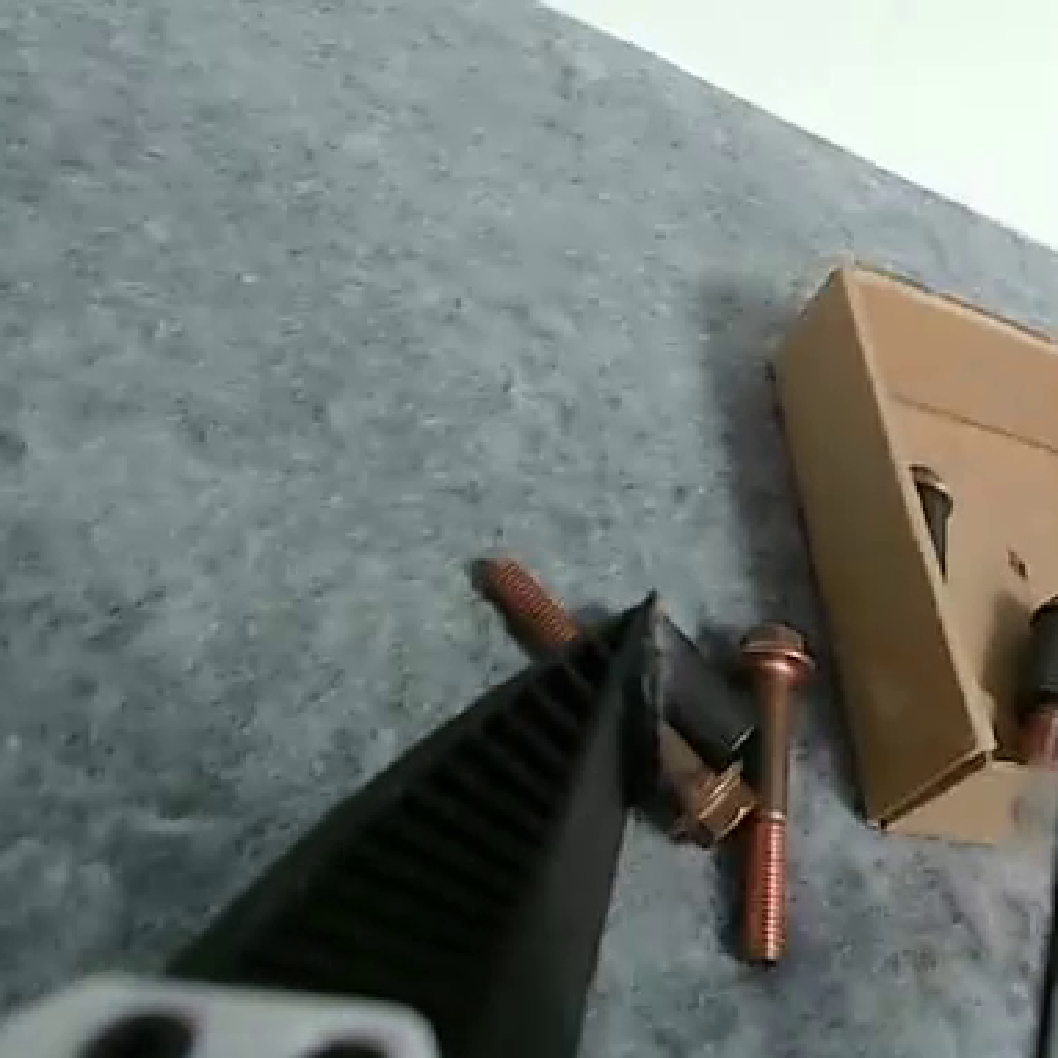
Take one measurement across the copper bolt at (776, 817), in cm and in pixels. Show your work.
True size ~ 7.4 cm
Endpoints: (776, 625), (776, 962)
Size in the image = 962 - 625 = 337 px
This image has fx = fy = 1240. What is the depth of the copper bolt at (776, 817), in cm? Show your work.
Distance from the camera = focal length * true size / size in the image = 1240 * 7.4 / 337 = 27.2 cm
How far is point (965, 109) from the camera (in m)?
0.49
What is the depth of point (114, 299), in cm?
26.6
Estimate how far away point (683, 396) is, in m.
0.35
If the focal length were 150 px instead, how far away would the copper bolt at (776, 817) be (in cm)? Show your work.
Distance from the camera = focal length * true size / size in the image = 150 * 7.4 / 337 = 3.3 cm
